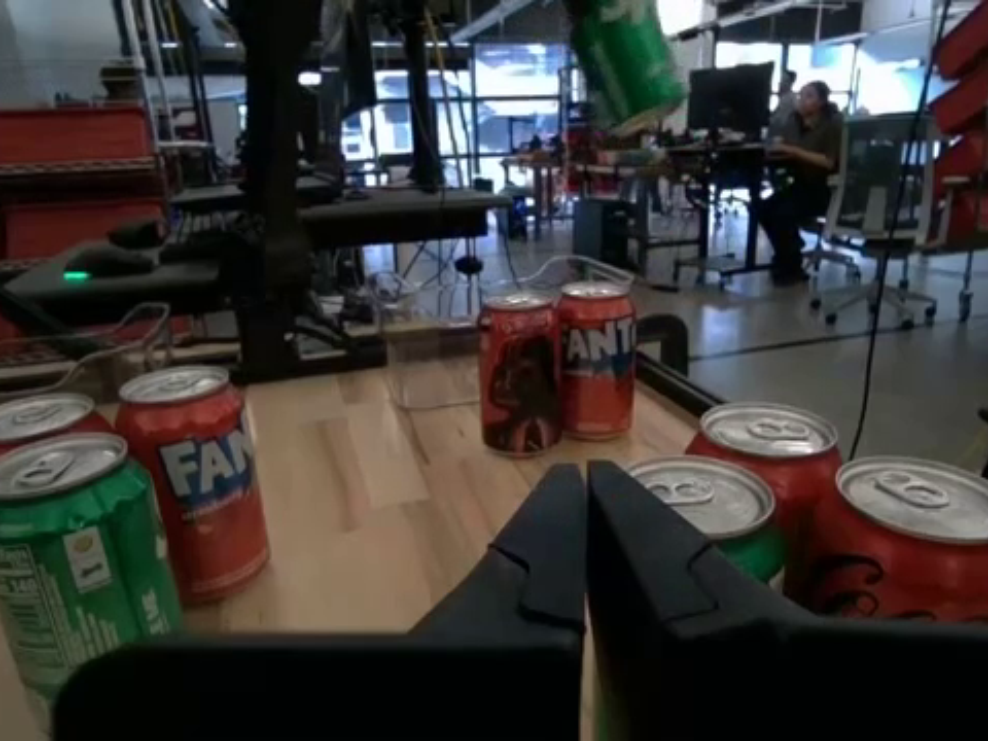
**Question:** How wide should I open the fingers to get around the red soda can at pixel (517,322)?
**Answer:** 6.0 centimetres.

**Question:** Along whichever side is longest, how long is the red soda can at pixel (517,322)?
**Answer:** 12.7 centimetres.

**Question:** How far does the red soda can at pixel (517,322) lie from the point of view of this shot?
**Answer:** 49.7 centimetres.

